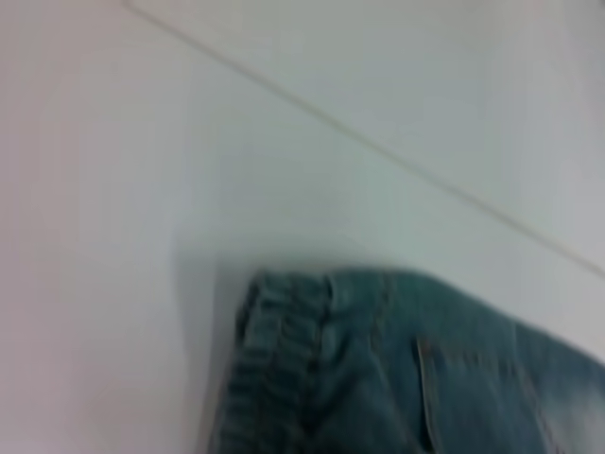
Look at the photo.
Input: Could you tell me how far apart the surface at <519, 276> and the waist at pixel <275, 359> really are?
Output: 262mm
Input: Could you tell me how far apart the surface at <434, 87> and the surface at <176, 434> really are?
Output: 362mm
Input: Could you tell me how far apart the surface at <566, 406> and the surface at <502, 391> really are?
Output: 68mm
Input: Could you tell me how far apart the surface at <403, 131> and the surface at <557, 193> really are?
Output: 209mm
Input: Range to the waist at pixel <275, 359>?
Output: 257mm
